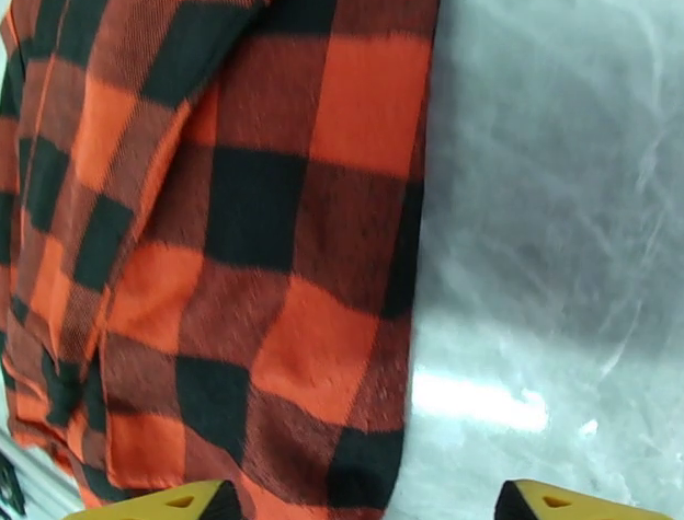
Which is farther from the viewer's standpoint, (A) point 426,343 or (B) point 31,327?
(B) point 31,327

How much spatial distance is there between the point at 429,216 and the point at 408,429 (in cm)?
7.4

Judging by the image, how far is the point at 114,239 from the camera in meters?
0.152

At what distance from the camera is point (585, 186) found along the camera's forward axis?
12.1 centimetres

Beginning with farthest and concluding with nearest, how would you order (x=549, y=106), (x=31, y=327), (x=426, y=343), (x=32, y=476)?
1. (x=32, y=476)
2. (x=31, y=327)
3. (x=426, y=343)
4. (x=549, y=106)

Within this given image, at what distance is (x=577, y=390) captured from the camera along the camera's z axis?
13.1 cm

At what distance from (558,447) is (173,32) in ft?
0.628

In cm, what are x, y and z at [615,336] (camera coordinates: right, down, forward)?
(8.5, 2.3, 12.4)

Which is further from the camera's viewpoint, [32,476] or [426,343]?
[32,476]

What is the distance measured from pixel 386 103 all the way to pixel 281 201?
0.044m

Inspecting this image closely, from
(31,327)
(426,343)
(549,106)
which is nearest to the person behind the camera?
(549,106)

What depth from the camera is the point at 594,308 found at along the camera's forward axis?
0.126 m

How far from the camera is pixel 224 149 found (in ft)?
0.484

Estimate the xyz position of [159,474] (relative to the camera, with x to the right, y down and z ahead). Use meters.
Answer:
(-0.081, 0.092, 0.174)

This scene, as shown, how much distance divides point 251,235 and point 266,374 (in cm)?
4.5

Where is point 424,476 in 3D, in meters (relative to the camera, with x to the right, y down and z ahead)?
(0.030, 0.079, 0.154)

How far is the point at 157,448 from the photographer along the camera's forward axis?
17.6 centimetres

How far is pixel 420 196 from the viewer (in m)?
0.133

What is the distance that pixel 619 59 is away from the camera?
11.0 centimetres

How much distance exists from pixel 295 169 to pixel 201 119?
4.0 cm

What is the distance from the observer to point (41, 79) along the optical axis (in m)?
0.167

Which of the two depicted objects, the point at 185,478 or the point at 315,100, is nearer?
the point at 315,100
